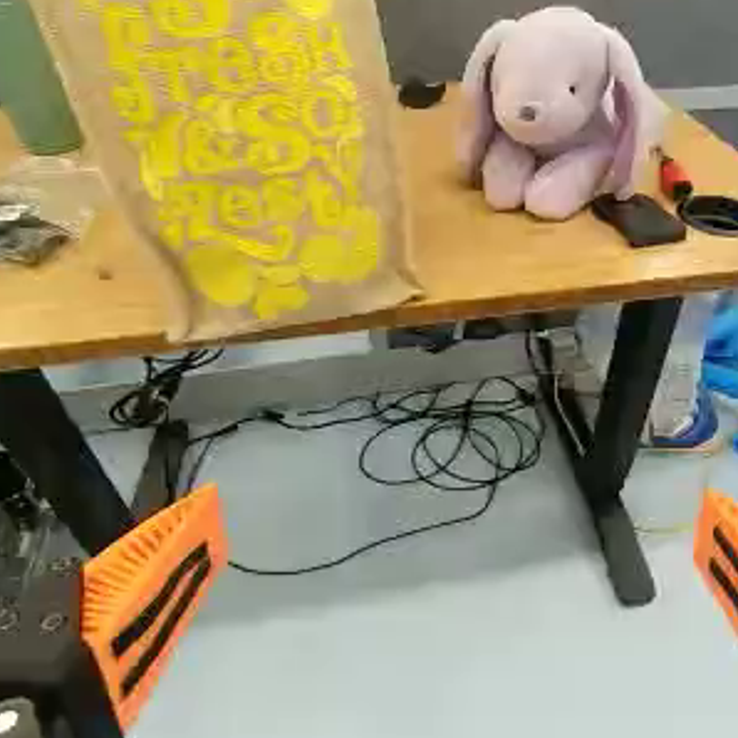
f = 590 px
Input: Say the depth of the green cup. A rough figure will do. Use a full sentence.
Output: The z-distance from the camera to the green cup is 680 millimetres.
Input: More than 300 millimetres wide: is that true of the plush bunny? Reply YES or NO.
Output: NO
